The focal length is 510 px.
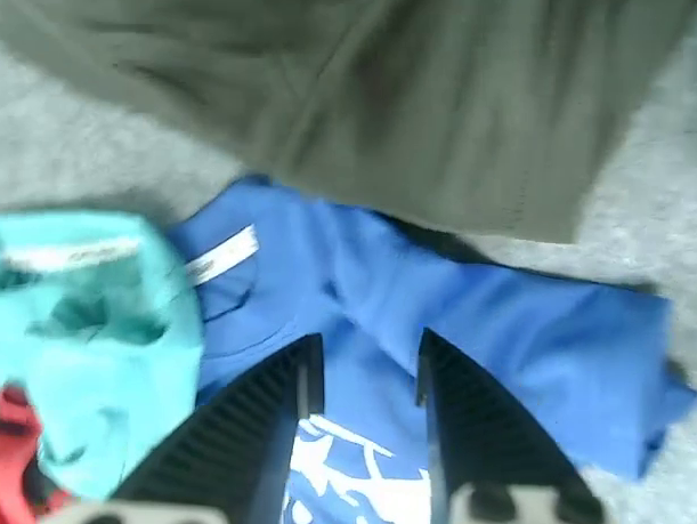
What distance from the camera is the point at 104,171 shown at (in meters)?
0.219

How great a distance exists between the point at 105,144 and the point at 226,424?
0.160 metres

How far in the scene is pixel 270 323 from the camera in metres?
0.229

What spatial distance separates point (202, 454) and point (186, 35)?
15.2cm

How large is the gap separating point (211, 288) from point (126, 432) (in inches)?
3.14

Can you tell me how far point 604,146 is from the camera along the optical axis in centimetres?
16.4

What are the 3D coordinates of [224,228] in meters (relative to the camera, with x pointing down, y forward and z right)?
(-0.014, 0.212, -0.051)

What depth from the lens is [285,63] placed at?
7.08 inches

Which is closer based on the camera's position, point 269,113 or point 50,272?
point 269,113

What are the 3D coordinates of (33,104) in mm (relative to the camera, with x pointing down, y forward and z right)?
(-65, 214, -130)

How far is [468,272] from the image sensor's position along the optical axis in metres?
0.179

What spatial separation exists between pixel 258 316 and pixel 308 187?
0.226 feet

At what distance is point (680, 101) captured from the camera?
0.502 feet

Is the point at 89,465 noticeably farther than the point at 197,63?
Yes

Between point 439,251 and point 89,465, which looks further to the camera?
point 89,465

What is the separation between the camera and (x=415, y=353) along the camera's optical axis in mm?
185

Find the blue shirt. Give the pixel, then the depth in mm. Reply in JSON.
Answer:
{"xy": [492, 316], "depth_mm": 184}

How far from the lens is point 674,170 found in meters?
0.161
